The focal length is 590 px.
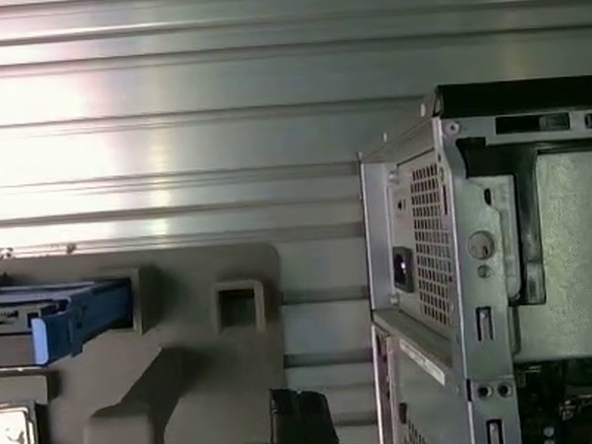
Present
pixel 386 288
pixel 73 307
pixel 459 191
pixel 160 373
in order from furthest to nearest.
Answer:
pixel 386 288
pixel 160 373
pixel 73 307
pixel 459 191

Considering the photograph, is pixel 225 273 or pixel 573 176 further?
pixel 225 273

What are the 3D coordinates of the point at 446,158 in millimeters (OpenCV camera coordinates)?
(52, -22, 207)

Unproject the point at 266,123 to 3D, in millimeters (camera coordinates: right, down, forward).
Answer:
(-19, -64, 374)

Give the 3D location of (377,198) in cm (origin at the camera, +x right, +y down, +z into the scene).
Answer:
(5.0, -1.5, 36.5)

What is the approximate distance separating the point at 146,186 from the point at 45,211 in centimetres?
6.8

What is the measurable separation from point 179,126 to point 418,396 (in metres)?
0.22

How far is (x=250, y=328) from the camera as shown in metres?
0.37

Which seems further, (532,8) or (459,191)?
(532,8)

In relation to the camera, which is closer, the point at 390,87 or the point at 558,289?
the point at 558,289

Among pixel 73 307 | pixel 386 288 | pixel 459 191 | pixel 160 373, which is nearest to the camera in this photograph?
pixel 459 191

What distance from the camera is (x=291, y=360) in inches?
14.71

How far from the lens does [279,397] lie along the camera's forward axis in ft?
0.52

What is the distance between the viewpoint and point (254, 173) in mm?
373

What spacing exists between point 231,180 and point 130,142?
0.227ft

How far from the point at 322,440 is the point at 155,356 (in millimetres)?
250

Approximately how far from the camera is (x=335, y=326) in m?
0.38

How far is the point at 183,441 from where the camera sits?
0.36 metres

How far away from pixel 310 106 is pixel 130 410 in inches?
8.70

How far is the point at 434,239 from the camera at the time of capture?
258mm

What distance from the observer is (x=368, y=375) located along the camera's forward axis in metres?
0.38

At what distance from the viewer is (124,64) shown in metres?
0.37

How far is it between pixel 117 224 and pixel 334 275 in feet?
0.47
